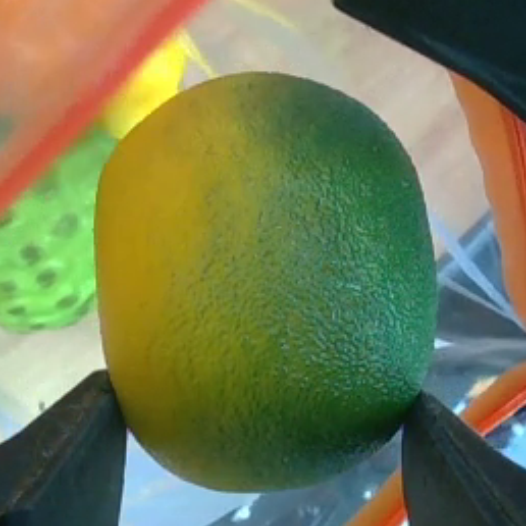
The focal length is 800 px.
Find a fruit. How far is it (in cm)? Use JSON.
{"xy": [268, 292], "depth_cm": 11.7}
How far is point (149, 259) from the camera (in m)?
0.12
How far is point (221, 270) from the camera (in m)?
0.12
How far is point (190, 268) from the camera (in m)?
0.12
